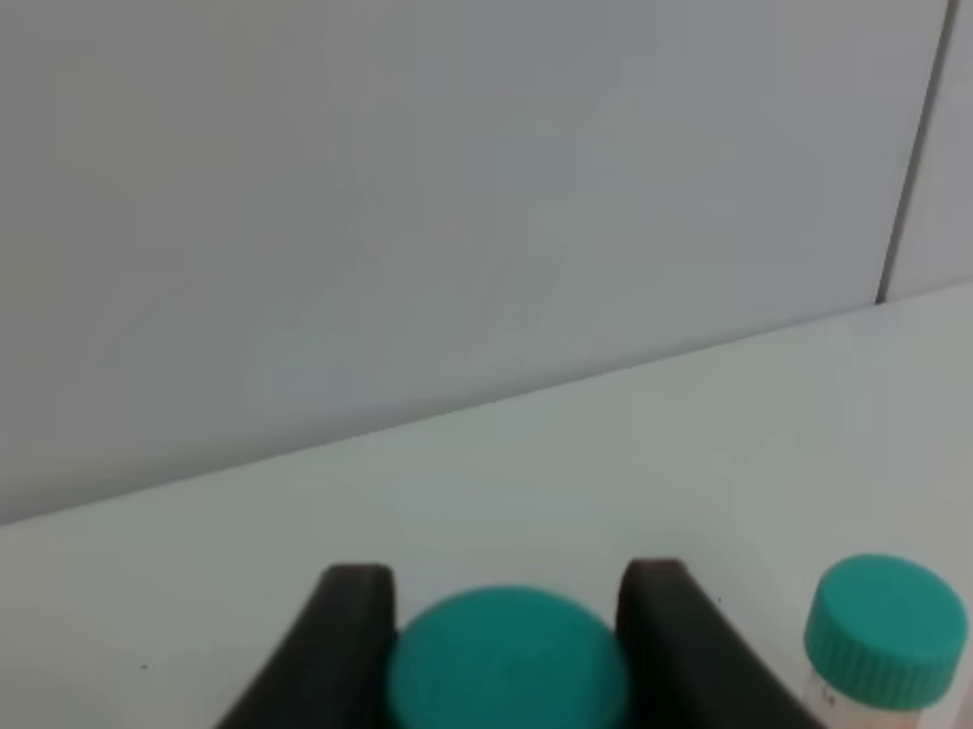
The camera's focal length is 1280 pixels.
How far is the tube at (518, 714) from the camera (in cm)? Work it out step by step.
Real size: about 1.9 cm
Edge pixels: (388, 714), (628, 714)
Apparent size = 628 - 388 = 240 px
Depth = focal length * real size / apparent size = 1280 * 1.9 / 240 = 10.1 cm
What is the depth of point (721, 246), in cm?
42.6
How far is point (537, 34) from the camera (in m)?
0.35
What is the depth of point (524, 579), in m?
0.35
